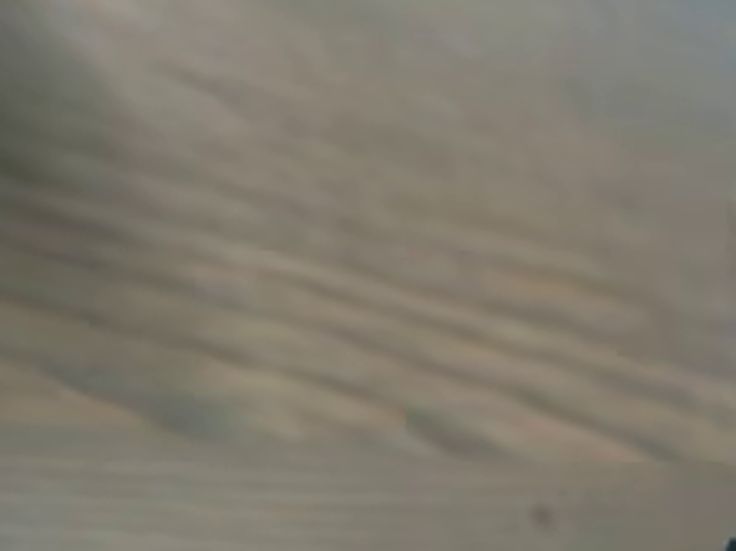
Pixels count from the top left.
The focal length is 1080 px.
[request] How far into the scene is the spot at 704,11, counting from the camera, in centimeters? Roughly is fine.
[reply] That's 46 centimeters.
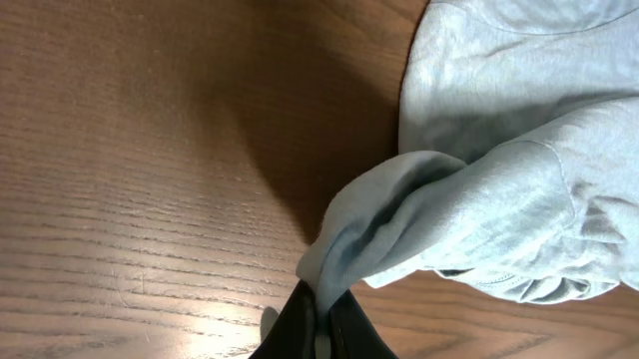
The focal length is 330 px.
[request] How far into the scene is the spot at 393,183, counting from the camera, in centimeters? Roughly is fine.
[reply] That's 17 centimeters.
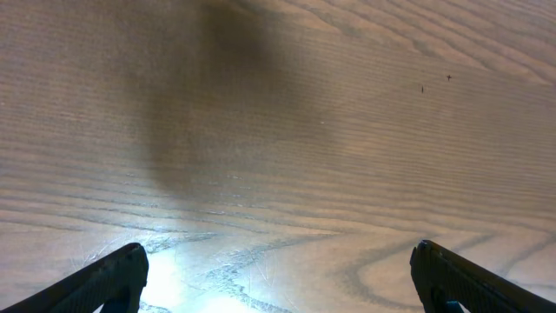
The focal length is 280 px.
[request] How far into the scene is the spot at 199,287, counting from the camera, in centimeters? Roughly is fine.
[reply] That's 22 centimeters.
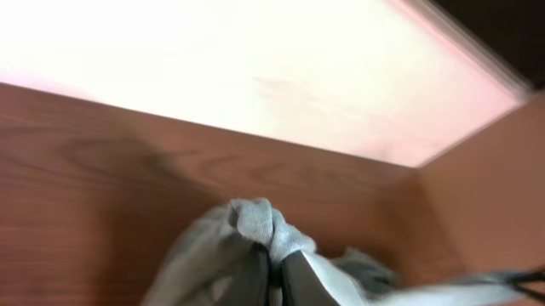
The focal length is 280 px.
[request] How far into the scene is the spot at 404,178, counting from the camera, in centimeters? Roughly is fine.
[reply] That's 90 centimeters.
